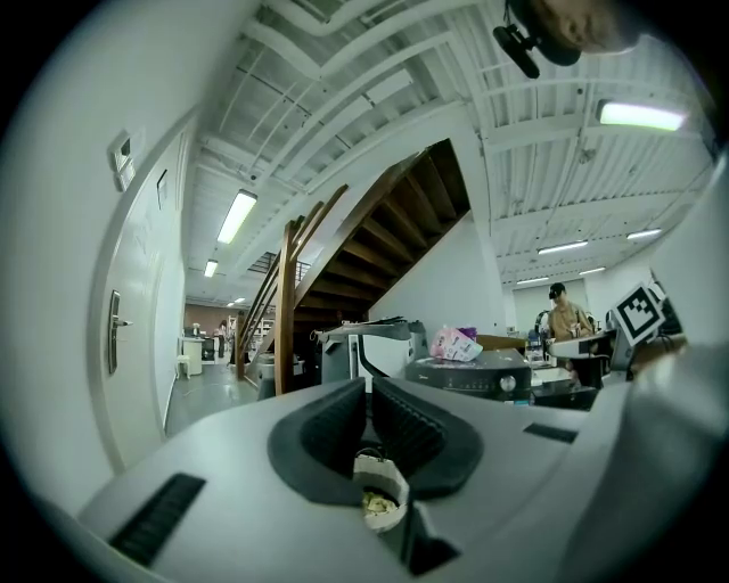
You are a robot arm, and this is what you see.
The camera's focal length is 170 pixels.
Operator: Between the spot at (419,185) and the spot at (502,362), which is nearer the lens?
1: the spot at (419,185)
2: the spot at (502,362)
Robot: 2
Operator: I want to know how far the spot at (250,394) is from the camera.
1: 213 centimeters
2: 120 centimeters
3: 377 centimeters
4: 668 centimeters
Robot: 1
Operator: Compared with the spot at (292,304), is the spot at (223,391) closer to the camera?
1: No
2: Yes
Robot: 1
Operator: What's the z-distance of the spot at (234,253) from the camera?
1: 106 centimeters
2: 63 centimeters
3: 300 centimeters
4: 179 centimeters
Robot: 3
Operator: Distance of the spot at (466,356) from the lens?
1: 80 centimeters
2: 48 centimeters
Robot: 1
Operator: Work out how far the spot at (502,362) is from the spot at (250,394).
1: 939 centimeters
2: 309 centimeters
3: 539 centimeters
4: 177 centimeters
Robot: 2
